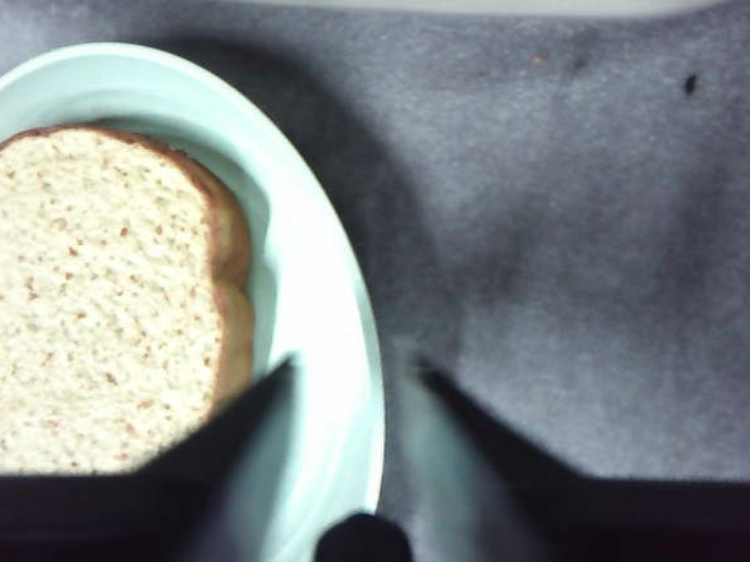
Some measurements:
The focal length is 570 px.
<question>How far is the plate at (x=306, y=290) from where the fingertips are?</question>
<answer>Around 0.038 metres to the plate at (x=306, y=290).</answer>
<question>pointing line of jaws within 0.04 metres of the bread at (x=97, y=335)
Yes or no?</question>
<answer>No.</answer>
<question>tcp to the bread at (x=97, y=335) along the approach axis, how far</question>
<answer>0.044 metres in the pointing direction.</answer>
